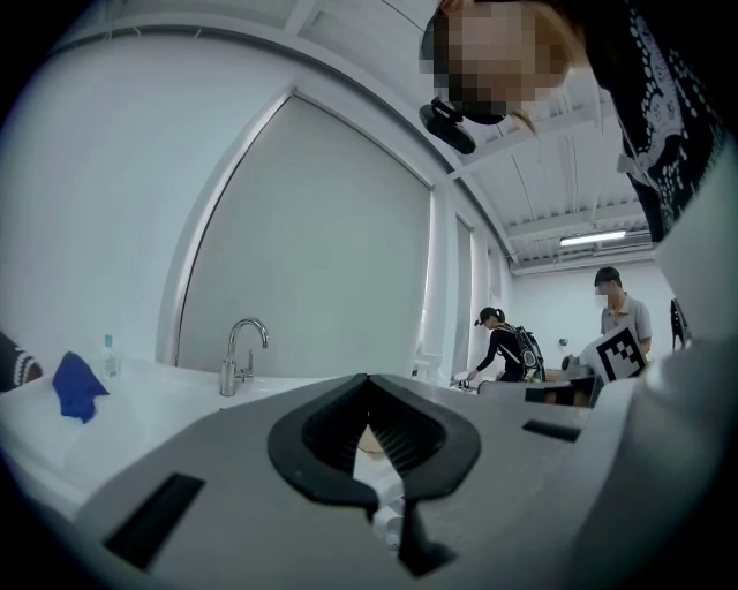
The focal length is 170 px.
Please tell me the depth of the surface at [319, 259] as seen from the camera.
about 34.8 in

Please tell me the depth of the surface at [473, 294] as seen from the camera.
about 81.5 in

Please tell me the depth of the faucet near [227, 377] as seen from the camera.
about 16.4 in

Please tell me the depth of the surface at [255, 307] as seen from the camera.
about 26.9 in

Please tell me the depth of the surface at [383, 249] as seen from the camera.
about 45.9 in

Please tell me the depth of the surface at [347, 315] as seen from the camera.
about 38.2 in

